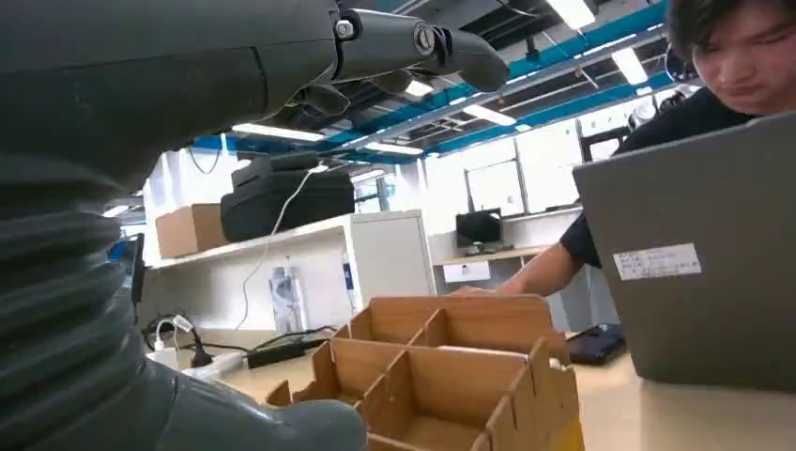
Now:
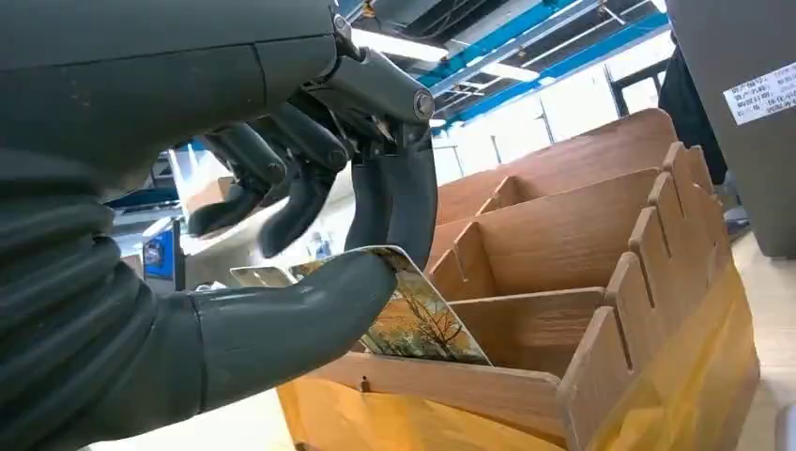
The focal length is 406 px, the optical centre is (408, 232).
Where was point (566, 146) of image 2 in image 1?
[483, 300]
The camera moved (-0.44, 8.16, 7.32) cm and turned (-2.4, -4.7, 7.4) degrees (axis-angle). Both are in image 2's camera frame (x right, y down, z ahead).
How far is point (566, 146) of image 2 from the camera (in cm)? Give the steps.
Same point in image 1: (483, 300)
Lens distortion: small
With the camera's turn undone = (483, 300) rotated by (2.4, 4.7, -7.4) degrees = (525, 271)
Disparity in y = 271 − 146 = 125 px
Pixels from centre = 271 − 232 = 39 px
Depth = (focal length × move down − pixels from centre × move ahead) / disparity = (406 × 8.16 − 39 × 7.32) / 125 = (3312.96 − 285.48) / 125 = 3027.48 / 125 = 24.2 cm
